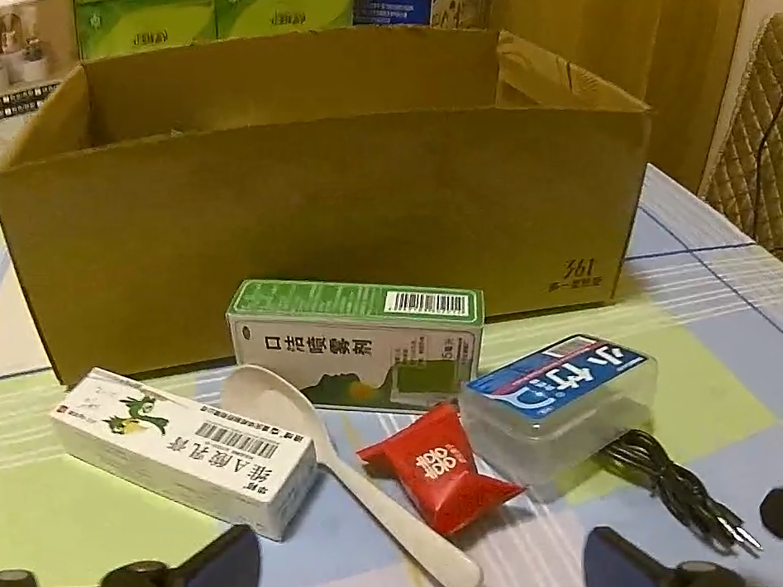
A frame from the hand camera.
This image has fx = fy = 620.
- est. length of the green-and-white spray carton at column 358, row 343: 0.12 m
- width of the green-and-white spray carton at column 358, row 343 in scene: 0.06 m
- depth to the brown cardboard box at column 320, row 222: 0.30 m
